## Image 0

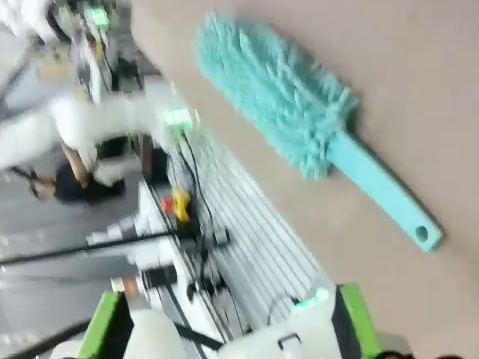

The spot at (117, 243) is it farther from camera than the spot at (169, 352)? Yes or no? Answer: Yes.
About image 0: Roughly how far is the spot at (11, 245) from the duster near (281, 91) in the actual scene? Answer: 421.0 centimeters.
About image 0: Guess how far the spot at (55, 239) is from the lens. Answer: 381.7 centimeters.
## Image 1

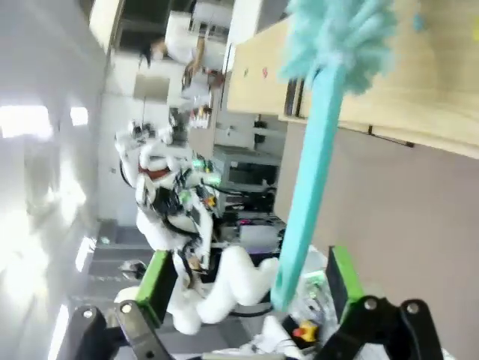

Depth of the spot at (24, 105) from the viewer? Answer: 194.9 centimeters.
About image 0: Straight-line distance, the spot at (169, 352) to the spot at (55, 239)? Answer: 399.5 centimeters.
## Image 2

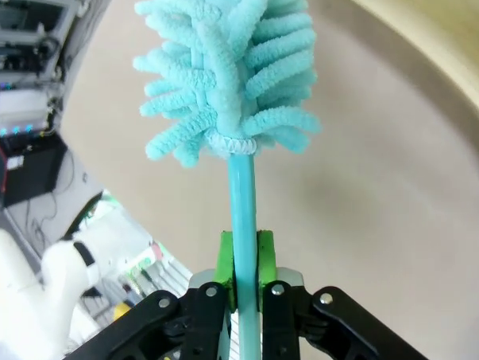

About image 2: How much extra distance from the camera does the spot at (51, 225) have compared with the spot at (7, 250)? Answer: 169.1 centimeters.
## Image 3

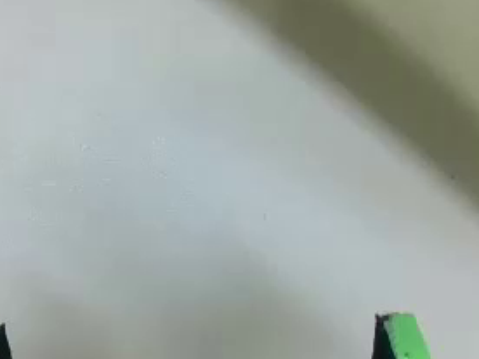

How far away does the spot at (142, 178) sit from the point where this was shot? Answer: 24.1 centimeters.
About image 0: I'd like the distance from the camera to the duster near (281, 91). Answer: 40.4 centimeters.
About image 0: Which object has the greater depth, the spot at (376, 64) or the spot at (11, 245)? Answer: The spot at (11, 245).
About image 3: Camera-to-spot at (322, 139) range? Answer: 25.7 centimeters.
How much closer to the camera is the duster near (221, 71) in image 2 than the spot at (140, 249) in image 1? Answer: 522.1 centimeters.
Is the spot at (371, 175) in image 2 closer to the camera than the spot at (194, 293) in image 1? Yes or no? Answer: Yes.
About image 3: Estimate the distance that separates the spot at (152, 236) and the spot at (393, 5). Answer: 14.5 centimeters.
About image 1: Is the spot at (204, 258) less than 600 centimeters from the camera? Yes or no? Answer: Yes.
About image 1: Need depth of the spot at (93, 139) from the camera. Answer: 539.9 centimeters.
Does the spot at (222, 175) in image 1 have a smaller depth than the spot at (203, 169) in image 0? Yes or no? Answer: No.
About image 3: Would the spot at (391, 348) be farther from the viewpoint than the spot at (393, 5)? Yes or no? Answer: No.
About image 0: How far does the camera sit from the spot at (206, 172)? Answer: 103.3 centimeters.
